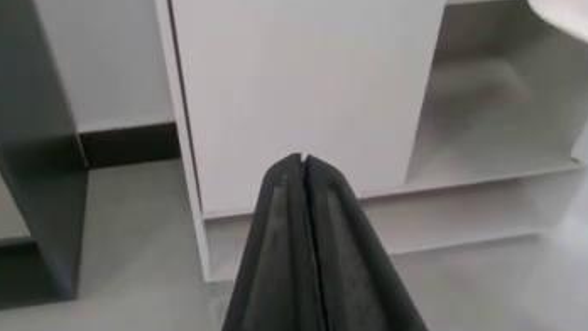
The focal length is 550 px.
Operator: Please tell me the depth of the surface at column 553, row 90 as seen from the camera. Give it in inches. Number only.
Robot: 28.8
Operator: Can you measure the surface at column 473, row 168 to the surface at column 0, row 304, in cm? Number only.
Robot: 61.2
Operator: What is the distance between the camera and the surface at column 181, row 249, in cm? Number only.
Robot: 75.2
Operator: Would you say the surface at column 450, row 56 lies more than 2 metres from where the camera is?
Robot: No
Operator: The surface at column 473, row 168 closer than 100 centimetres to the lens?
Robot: Yes
